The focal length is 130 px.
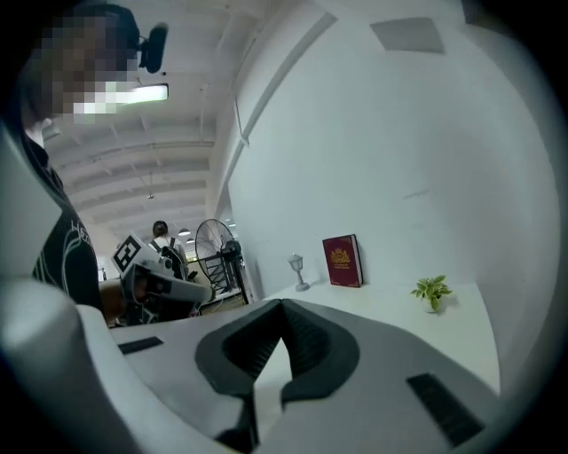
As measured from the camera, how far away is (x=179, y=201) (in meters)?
4.08

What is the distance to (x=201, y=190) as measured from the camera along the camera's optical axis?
4002 mm

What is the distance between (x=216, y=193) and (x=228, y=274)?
1.89 metres

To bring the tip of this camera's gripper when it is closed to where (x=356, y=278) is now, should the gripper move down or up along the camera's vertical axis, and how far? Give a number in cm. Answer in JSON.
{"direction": "down", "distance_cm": 15.0}

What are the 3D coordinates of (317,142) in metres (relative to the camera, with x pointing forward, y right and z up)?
(0.585, 0.165, 0.429)

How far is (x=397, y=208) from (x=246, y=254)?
1730mm

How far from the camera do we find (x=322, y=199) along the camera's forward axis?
0.63 meters

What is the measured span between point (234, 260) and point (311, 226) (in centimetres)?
96.6

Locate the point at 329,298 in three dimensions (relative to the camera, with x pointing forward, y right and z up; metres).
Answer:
(0.487, 0.184, -0.278)

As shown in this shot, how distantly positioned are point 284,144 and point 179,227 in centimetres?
559.9

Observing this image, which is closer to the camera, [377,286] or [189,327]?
[189,327]

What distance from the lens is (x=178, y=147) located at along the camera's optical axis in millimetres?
1977

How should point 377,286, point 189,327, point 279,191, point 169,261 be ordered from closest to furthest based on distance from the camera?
point 189,327 → point 169,261 → point 377,286 → point 279,191

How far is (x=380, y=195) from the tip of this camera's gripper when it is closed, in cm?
49.6

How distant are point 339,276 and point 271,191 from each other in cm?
75.1

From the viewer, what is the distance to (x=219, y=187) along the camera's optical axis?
2.28 m

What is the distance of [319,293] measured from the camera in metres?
0.56

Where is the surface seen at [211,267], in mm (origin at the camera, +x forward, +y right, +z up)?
(2741, -1615, -858)

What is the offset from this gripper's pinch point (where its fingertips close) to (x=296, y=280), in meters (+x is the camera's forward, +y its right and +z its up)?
(0.805, 0.100, -0.312)

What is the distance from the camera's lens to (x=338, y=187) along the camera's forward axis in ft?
1.80

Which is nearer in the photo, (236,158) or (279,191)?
(279,191)

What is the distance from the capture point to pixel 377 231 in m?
0.44

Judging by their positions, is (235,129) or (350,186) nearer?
(350,186)

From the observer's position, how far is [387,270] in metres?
0.42

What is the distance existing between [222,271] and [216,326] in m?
3.42

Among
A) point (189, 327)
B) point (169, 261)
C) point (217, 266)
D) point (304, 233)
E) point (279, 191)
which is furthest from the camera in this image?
point (217, 266)

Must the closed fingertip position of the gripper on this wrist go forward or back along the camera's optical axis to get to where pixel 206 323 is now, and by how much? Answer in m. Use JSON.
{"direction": "back", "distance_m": 0.044}
